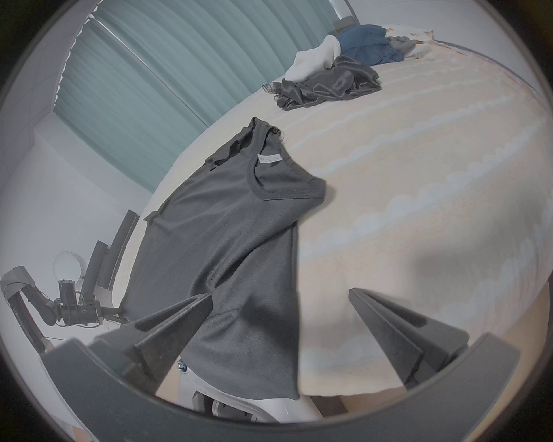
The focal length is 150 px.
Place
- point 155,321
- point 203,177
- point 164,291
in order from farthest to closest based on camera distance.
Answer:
point 203,177 → point 164,291 → point 155,321

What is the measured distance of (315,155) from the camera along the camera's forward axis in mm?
163

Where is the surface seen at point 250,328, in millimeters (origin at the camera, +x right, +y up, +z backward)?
(-19, -79, -95)

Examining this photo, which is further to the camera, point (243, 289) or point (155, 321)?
point (243, 289)

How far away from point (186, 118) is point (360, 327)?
1.990m

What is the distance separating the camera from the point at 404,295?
0.204 ft

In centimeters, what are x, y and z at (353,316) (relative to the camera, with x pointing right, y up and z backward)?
(4.6, -5.6, -7.2)

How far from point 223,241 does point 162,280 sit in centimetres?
16.7

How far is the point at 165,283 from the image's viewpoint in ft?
0.661

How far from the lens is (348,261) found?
0.297 ft

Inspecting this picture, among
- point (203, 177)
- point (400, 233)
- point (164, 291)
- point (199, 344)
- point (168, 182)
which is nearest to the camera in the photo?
point (400, 233)

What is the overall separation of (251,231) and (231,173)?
14.4 centimetres

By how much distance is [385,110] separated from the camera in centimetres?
13.8

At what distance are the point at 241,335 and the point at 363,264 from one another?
0.102m

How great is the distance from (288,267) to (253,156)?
19.6 centimetres

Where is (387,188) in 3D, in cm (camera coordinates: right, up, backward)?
(8.7, 2.6, -9.8)

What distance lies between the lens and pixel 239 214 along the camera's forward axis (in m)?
0.175

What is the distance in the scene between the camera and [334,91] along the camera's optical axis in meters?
0.196

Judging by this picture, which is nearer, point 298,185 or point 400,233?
point 400,233

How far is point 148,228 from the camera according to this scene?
46.3 cm

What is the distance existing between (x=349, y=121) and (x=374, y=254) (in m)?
0.175

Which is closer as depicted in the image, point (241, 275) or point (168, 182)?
point (241, 275)

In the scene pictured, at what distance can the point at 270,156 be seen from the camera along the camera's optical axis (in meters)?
0.203
